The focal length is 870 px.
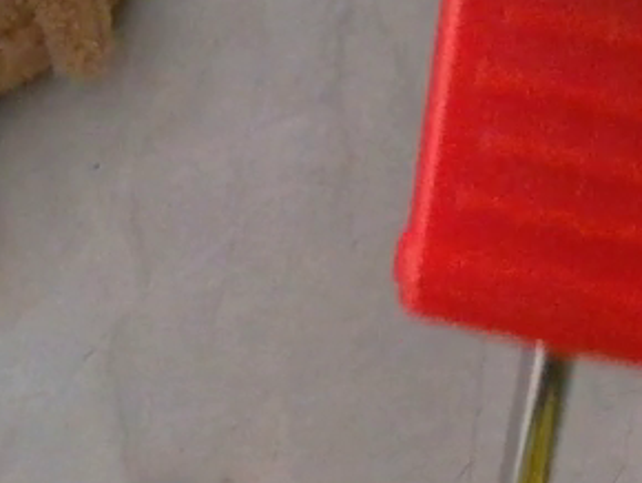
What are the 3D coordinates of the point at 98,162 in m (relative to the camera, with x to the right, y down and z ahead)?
(-0.099, -0.035, 0.421)

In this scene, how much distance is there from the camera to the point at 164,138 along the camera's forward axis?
1.300 feet

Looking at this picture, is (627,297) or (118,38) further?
(118,38)

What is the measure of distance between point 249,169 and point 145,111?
0.074 m

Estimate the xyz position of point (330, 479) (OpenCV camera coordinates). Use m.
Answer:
(0.004, 0.083, 0.301)

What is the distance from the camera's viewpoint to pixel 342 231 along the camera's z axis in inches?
12.73

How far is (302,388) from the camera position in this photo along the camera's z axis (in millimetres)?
318

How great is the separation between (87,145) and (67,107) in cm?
2.8

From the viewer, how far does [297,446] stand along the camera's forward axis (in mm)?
313

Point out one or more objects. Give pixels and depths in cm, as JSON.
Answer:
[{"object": "red padlock", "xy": [596, 105], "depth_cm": 5.1}]

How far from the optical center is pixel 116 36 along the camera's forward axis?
0.435m

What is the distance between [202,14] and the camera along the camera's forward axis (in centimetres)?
40.0

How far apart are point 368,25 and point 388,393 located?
0.463ft

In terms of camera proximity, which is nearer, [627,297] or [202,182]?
[627,297]

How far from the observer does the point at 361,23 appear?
34.2cm

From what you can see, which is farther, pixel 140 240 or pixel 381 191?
pixel 140 240

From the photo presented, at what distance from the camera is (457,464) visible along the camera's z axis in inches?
10.71
